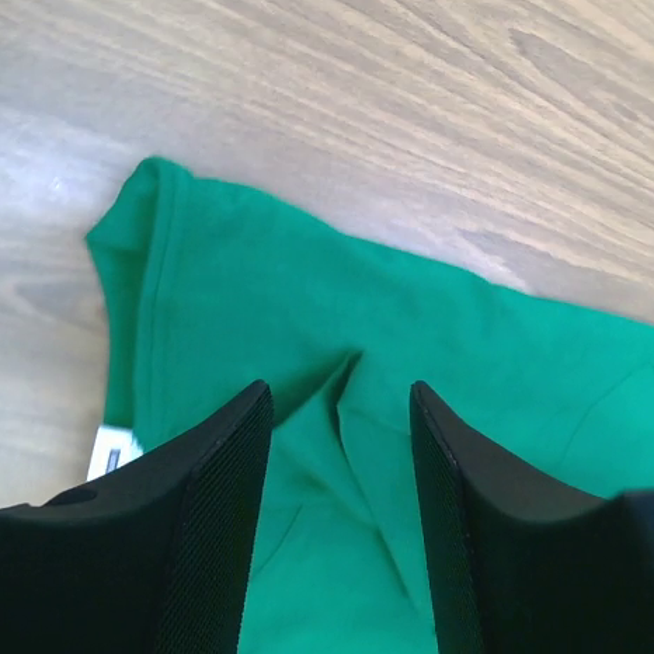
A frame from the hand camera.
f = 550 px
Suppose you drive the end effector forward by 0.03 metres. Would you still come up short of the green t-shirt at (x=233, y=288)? Yes
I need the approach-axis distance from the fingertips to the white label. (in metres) Approximately 0.012 metres
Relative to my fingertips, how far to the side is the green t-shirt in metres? Left: 0.043 metres
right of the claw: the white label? No
